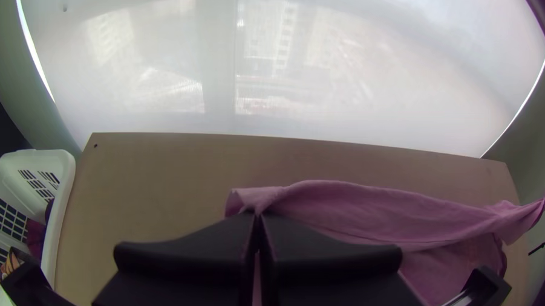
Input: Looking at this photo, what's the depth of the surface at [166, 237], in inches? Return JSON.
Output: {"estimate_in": 7.1}
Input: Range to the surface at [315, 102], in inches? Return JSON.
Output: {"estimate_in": 20.6}
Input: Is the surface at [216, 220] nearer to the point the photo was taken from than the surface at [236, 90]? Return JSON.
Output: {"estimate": true}
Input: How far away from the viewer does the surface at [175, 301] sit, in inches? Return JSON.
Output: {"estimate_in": 1.2}
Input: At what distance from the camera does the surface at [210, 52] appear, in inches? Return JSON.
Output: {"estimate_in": 15.4}
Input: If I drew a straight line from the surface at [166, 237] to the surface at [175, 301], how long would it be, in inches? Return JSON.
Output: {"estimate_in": 7.2}
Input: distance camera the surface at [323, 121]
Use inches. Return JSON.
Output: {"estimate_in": 22.8}
